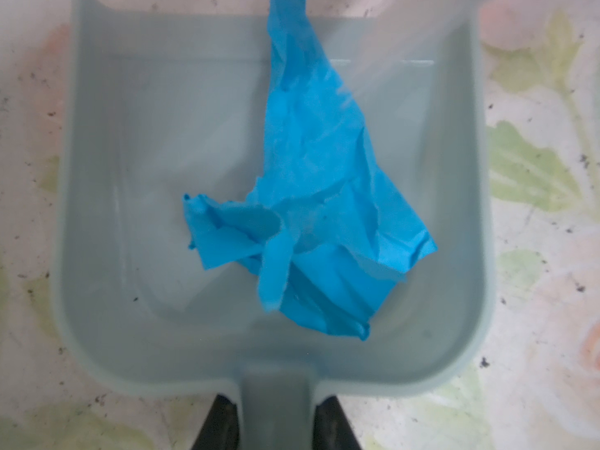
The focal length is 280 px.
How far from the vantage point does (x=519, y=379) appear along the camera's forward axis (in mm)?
116

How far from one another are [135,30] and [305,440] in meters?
0.13

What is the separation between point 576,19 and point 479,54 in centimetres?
4.4

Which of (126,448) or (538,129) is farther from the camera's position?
(538,129)

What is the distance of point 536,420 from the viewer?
117 mm

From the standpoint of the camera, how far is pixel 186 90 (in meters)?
0.10

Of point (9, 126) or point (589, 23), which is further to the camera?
point (589, 23)

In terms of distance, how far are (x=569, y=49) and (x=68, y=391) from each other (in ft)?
0.74

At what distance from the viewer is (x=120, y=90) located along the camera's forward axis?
0.09 meters

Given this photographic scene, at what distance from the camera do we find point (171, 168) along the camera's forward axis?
96 mm

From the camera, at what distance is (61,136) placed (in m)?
0.09

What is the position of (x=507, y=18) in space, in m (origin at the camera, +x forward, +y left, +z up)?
(0.115, -0.081, 0.076)

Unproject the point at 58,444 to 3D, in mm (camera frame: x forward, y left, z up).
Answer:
(93, 86, -73)

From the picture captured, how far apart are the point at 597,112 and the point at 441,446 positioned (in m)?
0.14

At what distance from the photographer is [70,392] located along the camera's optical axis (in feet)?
0.30

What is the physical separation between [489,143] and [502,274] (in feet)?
0.16

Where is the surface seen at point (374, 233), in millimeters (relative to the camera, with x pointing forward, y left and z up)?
(87, -22, -2)

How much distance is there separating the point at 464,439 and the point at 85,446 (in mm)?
140

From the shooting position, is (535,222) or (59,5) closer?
(59,5)

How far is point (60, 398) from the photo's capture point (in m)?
0.09

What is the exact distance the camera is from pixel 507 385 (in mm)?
116
